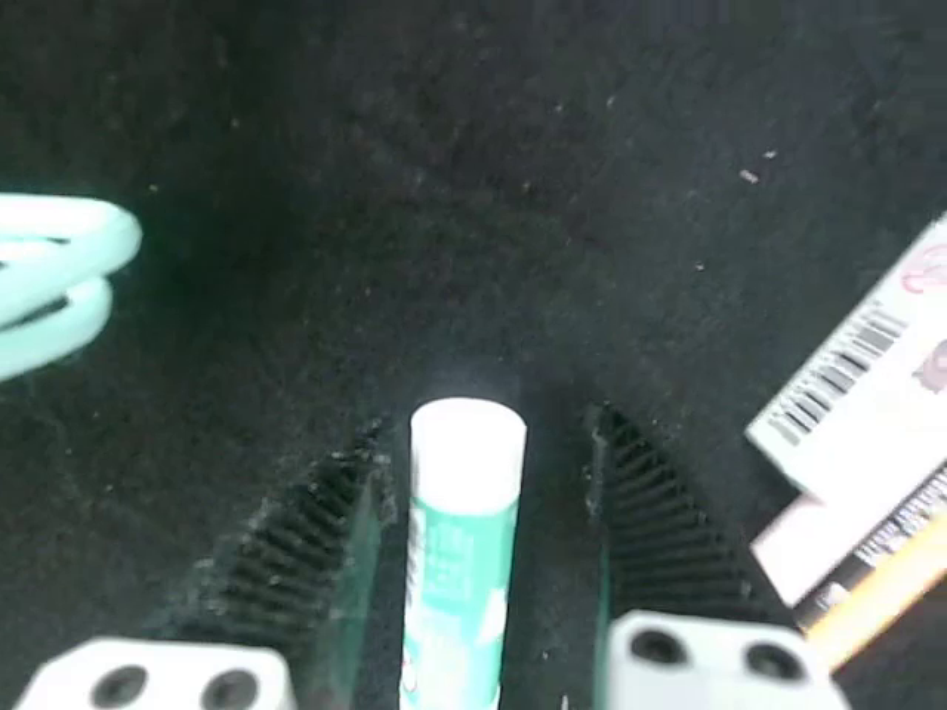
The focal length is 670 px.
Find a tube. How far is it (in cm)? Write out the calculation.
Pixel: (465, 503)
Edge pixels: (407, 552), (512, 557)
Apparent size = √((512 - 407)² + (557 - 552)²) = 105 px
Physical size ≈ 1.9 cm
Depth = focal length × physical size / apparent size = 670 × 1.9 / 105 = 12.1 cm
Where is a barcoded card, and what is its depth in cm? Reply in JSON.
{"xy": [866, 429], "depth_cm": 12.3}
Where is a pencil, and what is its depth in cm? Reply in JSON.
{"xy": [873, 598], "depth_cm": 13.6}
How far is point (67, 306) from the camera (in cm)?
11.1
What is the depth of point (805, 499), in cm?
13.4
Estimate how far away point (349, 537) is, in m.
0.10
